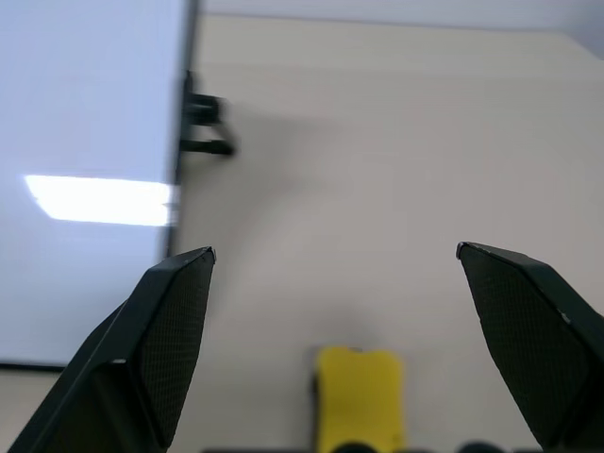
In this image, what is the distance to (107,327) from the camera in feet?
0.216

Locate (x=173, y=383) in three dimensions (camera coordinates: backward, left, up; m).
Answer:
(-0.072, 0.024, -0.031)

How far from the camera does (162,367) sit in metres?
0.067

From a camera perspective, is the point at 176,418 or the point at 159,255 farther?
the point at 159,255

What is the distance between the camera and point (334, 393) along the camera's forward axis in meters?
0.162

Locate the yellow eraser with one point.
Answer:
(358, 401)

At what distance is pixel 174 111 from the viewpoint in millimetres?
193

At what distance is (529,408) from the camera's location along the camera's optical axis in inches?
2.84

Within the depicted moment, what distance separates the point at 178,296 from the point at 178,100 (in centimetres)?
14.9

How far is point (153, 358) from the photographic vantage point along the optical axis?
0.064 m

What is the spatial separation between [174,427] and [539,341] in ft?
0.238

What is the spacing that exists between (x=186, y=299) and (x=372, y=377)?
0.380ft

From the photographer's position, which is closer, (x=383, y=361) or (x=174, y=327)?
(x=174, y=327)

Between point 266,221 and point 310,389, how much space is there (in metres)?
0.113

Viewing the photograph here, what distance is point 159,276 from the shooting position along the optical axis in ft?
0.244

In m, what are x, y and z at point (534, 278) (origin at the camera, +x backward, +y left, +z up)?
(-0.073, -0.047, -0.010)

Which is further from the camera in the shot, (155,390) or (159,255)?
(159,255)

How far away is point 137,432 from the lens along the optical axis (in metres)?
0.065
